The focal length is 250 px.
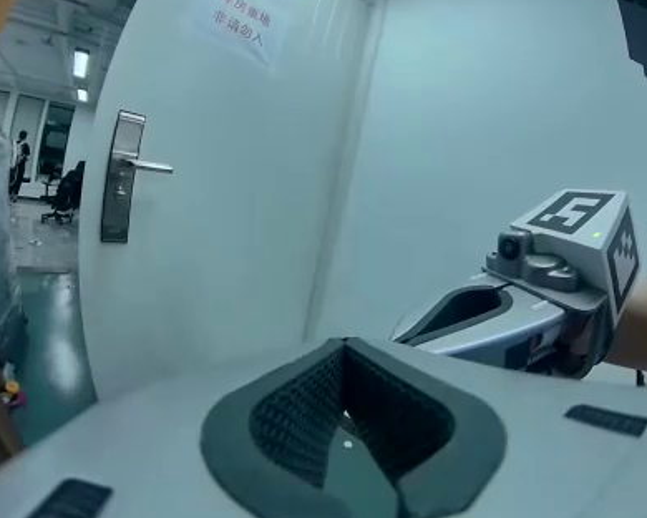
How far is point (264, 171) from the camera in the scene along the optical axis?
0.832m

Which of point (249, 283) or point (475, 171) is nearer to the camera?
point (475, 171)

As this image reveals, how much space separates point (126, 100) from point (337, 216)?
0.873 m

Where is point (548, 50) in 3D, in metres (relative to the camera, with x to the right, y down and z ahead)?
(0.786, -0.703, 0.489)

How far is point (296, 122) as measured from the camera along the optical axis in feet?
2.772

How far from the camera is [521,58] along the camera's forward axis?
0.555m

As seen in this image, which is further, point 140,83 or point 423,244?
point 423,244

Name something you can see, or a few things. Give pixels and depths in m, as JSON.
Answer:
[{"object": "white door", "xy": [226, 210], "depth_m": 0.784}]

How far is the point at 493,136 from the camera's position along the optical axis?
2.236 ft

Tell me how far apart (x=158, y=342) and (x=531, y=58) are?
1.607m

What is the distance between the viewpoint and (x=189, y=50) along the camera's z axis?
51.8 cm

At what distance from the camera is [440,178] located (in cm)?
81.7

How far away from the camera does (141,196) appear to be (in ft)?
1.941

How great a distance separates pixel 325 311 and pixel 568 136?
1.194 meters

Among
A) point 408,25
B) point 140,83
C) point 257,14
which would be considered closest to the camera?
point 140,83

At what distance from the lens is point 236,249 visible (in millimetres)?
857

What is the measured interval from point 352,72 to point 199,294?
1110mm

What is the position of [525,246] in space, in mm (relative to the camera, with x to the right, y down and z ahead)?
(151, -5, 156)
